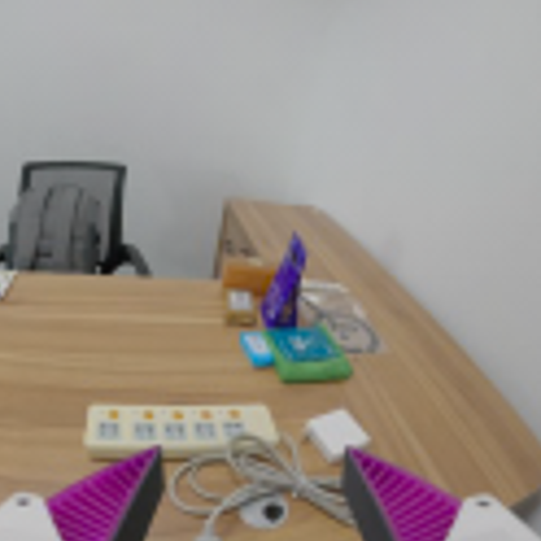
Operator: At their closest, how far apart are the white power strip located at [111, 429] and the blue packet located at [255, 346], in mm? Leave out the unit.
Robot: 148
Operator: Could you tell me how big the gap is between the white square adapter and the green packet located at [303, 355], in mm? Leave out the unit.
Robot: 102
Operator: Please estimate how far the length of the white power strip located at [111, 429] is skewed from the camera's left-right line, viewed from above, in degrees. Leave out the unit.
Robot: 16
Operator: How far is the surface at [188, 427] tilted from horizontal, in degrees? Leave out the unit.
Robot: 1
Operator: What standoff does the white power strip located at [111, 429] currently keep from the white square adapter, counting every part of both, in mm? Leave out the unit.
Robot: 62
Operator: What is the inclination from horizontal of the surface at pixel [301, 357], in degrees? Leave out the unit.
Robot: 5
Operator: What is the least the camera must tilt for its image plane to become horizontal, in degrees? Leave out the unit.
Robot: 65
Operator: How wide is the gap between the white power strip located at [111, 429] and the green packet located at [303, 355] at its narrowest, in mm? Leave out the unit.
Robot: 120
